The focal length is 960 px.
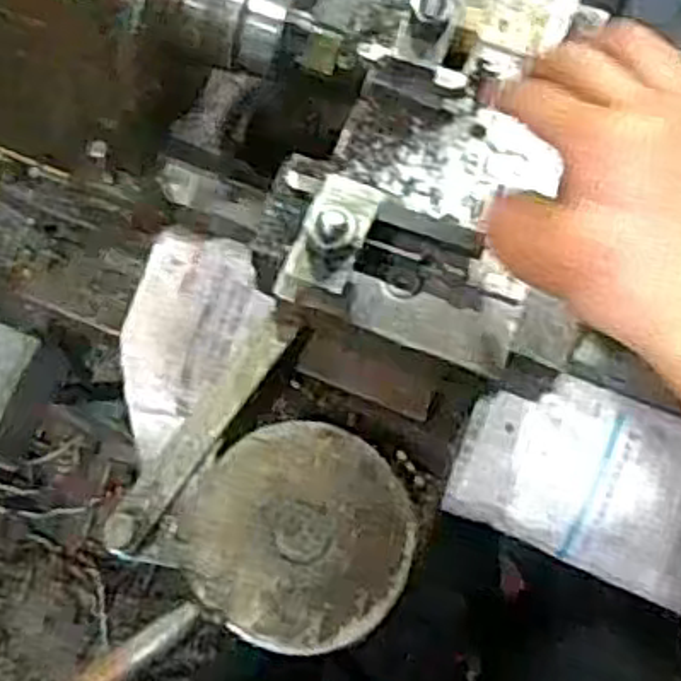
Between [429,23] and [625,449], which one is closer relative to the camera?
[429,23]

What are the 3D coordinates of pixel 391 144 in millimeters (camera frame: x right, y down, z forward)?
(26, -101, 485)

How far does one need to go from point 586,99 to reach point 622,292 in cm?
6.7

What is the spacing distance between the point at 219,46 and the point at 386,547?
0.250m

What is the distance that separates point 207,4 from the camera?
448mm

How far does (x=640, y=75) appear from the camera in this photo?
330mm

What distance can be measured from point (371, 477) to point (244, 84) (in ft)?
0.903

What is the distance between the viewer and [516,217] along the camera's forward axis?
345 millimetres

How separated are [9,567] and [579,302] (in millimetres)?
1120

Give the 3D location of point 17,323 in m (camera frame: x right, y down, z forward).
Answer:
(-0.227, -0.013, 0.670)

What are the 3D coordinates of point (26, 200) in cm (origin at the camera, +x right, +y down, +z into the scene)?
(-22.0, -9.8, 65.7)

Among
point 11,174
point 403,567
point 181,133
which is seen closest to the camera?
point 403,567

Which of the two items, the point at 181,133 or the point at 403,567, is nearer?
the point at 403,567

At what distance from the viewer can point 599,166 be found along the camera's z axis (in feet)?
1.064

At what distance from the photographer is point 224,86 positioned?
0.593 metres

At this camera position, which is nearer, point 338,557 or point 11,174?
point 338,557

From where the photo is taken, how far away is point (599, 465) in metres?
0.616

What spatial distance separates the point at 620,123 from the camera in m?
0.320

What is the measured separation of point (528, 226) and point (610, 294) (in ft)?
0.120

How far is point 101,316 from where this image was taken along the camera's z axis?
67.4 cm

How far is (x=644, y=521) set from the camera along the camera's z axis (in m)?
0.613

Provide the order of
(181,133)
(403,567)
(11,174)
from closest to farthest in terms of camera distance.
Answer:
(403,567) < (181,133) < (11,174)

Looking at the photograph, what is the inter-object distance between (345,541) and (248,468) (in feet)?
0.183
